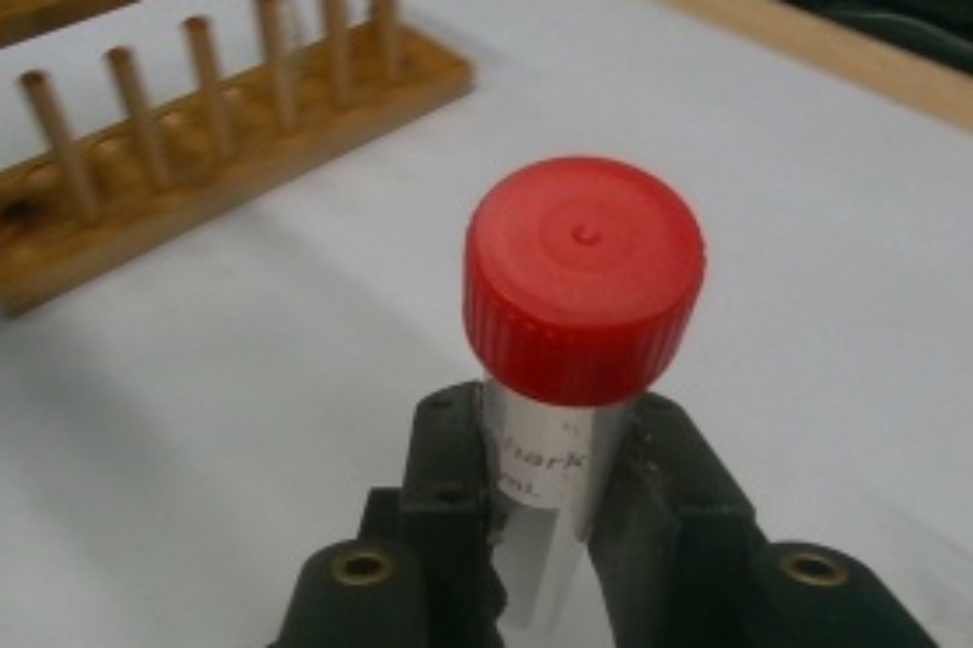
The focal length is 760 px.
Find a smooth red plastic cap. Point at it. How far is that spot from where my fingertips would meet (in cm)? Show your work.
Where the fingertips would meet: at (528, 453), depth ≈ 11.2 cm
Smooth red plastic cap: at (586, 253), depth ≈ 6.2 cm
Ahead = object depth − fingertip depth = 6.2 − 11.2 = -5.0 cm
Right of the fingertips ≈ 0.1 cm
Down from the fingertips ≈ -1.9 cm
Distance = √(ahead² + right² + down²) = √((-5.0)² + 0.1² + (-1.9)²) = 5.3 cm
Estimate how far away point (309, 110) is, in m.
0.343
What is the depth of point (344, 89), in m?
0.339
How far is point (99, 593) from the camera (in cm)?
21.9
